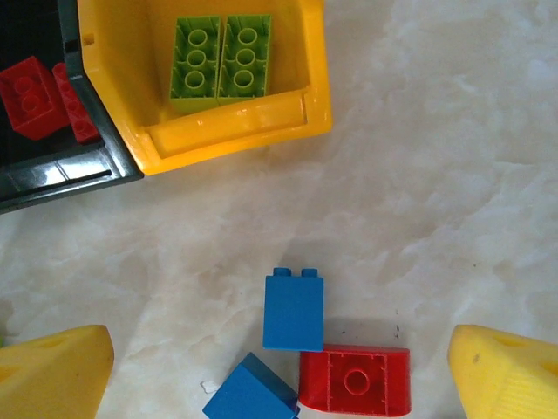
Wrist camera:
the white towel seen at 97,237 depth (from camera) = No white towel in this image
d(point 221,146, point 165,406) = 164 mm
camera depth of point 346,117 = 237 mm
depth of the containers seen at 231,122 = 200 mm
